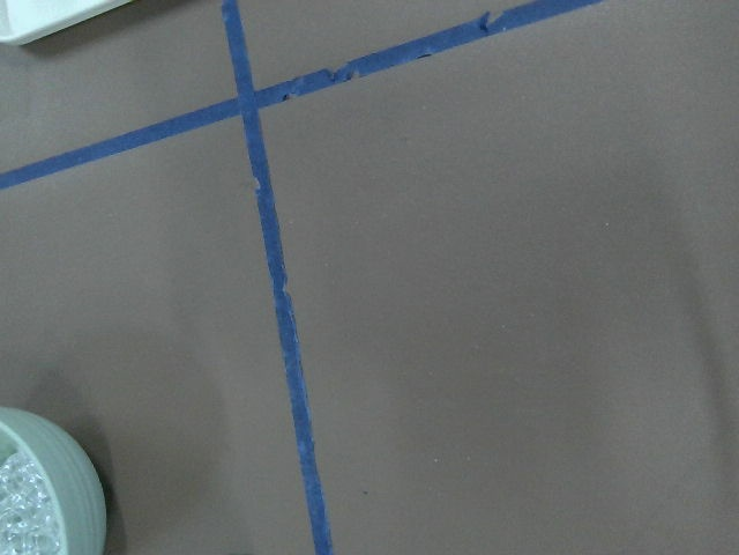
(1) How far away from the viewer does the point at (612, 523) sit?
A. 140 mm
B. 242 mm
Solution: B
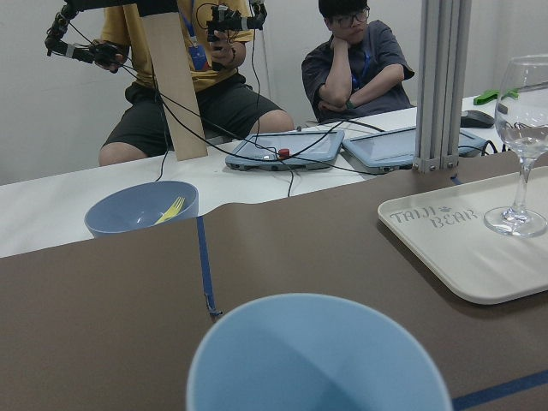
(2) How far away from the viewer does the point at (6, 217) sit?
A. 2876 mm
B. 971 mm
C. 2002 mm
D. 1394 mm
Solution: B
